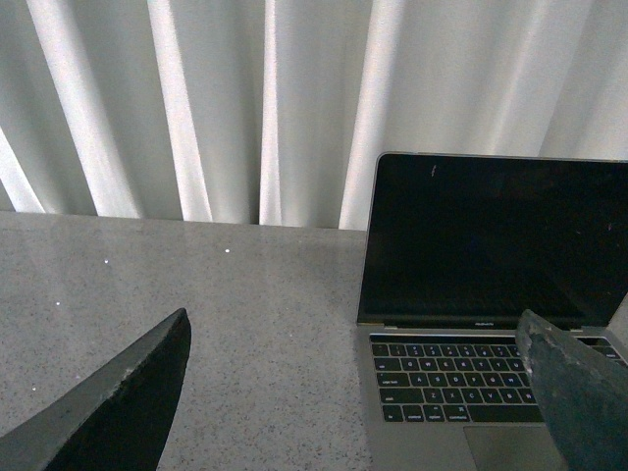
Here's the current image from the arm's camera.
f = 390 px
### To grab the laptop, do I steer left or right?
Right.

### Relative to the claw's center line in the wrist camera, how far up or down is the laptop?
Down 241 millimetres.

